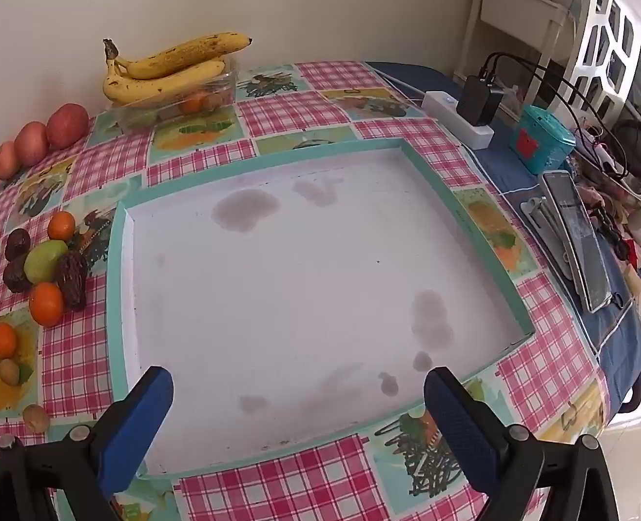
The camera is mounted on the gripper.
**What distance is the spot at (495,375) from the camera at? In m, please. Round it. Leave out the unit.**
0.19

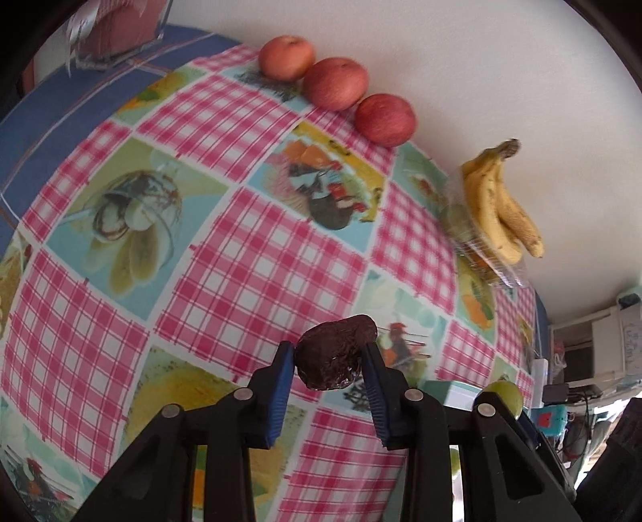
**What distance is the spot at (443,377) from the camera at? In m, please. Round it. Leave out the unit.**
0.22

